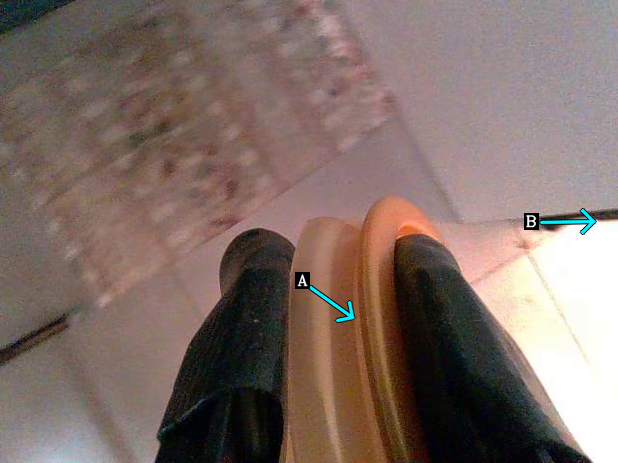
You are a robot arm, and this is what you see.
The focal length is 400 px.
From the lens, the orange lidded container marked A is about 76 mm away.
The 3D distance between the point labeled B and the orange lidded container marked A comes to 876 mm.
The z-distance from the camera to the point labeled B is 763 mm.
